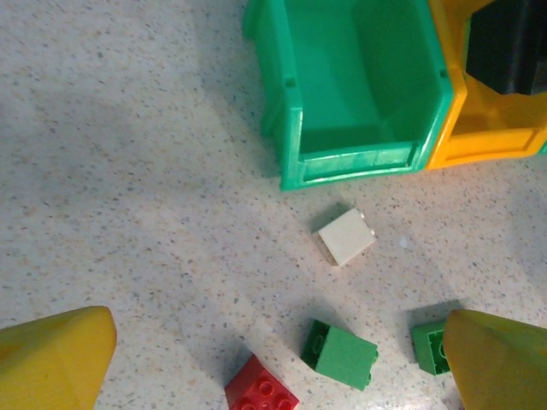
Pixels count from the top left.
length the small green brick @ x=339, y=352 please
Measure in inches. Answer: 1.9
nearer the camera? the red brick @ x=261, y=395 or the cream brick @ x=346, y=237 Answer: red brick
How wide does the cream brick @ x=346, y=237 measure in inches? Answer: 1.6
So how far away from us is the small green brick @ x=339, y=352 in this picture in inches? Answer: 8.8
I want to know how far the cream brick @ x=346, y=237 is from the red brick @ x=261, y=395. Measure in inches. Answer: 4.9
Tell me how wide the small green brick @ x=339, y=352 is. Measure in inches. Answer: 1.3
